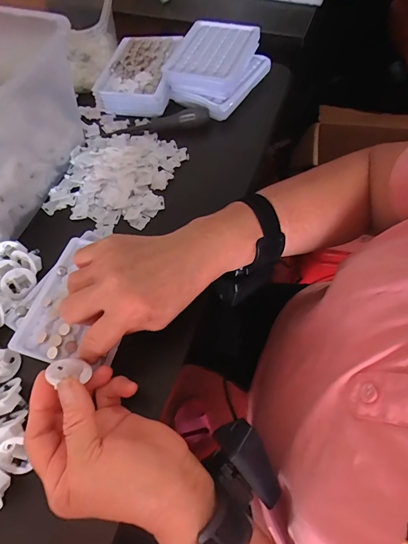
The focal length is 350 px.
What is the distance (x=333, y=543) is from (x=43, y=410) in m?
0.21

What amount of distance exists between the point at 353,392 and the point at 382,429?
31 mm

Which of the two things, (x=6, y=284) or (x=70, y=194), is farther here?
(x=70, y=194)

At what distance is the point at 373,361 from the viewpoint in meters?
0.24

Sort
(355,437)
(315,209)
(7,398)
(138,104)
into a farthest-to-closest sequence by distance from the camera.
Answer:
(138,104) → (315,209) → (7,398) → (355,437)

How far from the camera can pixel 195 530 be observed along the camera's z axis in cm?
23.1

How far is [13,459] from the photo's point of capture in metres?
0.29

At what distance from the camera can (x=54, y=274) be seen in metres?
0.36

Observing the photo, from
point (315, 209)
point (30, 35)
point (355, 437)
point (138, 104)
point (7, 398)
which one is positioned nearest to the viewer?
point (355, 437)

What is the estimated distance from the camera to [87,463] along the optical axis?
0.734 ft

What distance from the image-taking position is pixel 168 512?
228 millimetres

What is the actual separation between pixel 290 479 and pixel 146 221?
0.29 meters

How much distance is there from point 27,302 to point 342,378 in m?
0.30

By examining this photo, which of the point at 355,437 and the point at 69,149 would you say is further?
the point at 69,149

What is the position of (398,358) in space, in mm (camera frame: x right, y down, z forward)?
(128, 57, 231)

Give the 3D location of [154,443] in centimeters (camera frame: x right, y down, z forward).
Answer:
(-3.7, 12.5, 25.7)

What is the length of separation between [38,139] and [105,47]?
0.20 metres

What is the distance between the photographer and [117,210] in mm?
416

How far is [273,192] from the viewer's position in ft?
1.13

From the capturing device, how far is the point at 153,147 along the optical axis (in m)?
0.45

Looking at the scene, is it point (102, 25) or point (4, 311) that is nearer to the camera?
point (4, 311)

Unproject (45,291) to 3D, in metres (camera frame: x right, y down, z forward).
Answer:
(-0.158, 0.020, 0.353)
